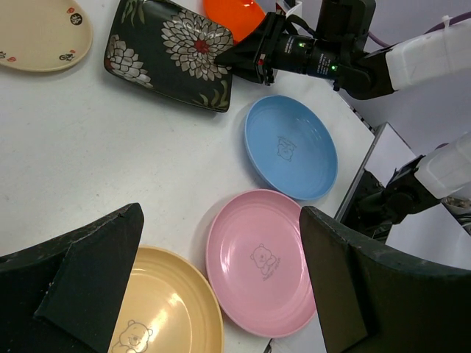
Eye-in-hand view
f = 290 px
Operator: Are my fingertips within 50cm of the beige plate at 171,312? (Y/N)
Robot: Y.
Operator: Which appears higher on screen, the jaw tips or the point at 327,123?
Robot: The point at 327,123.
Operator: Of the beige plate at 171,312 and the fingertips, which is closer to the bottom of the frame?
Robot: The beige plate at 171,312.
